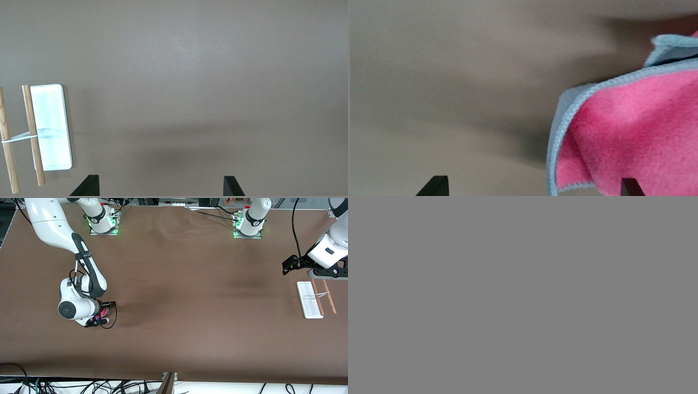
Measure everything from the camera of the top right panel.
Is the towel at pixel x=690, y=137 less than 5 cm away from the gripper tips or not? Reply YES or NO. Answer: NO
